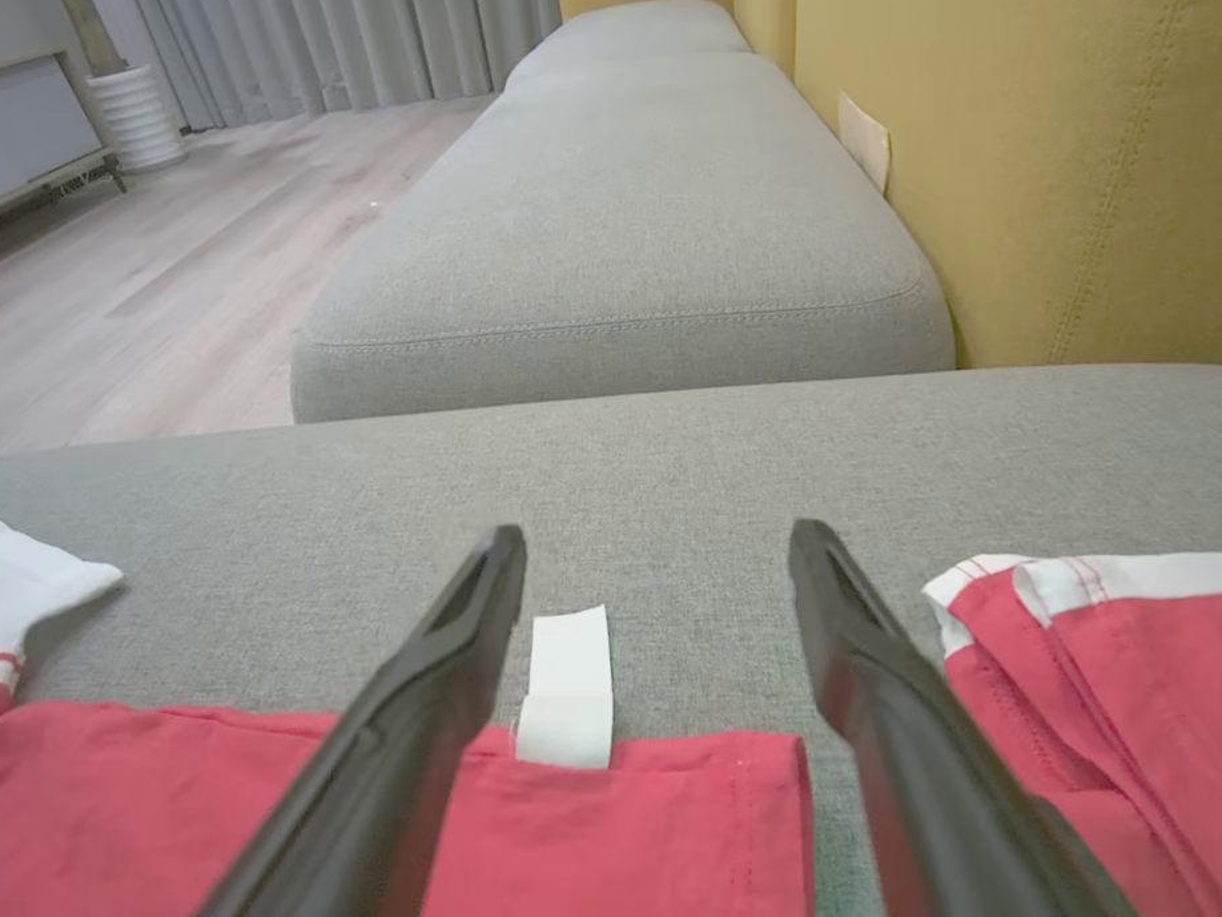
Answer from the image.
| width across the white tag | 26 millimetres. |
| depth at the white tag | 202 millimetres. |
